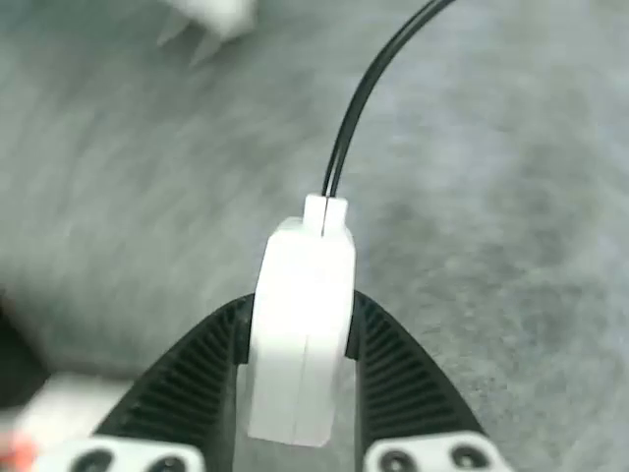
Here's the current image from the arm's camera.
Question: in the picture how much farther away pixel (530, 48) is than pixel (412, 363)
Answer: 9.2 centimetres

Question: in the picture how much farther away pixel (457, 359) is than pixel (16, 220)
Answer: 4.3 centimetres

Question: in the picture how much farther away pixel (600, 304) is than pixel (211, 417)
Answer: 14.4 centimetres

Question: If I drew a straight line from pixel (600, 304) to pixel (175, 372), how long would it be?
Answer: 22.1 centimetres

Question: Would you say pixel (175, 372) sits under 7 centimetres away from the camera?
Answer: No

Question: Give the 3D distance separating pixel (530, 48) and pixel (412, 363).
Answer: 15.7 centimetres

Question: Pixel (211, 417) is how far from pixel (16, 220)?
Answer: 14.6 centimetres

